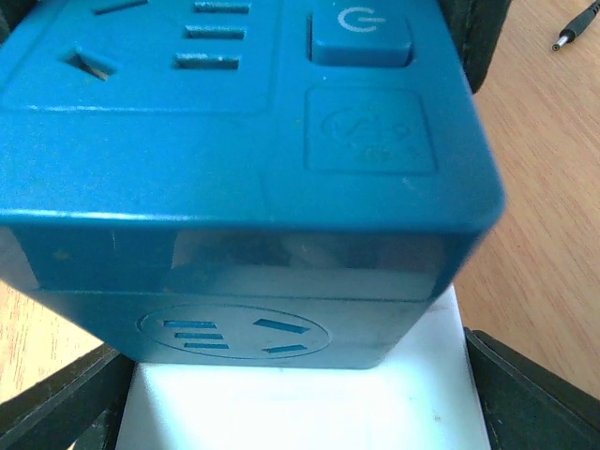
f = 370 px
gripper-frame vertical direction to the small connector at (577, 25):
up
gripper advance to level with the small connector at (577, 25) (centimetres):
14.1
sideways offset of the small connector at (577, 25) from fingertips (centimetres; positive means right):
14.0
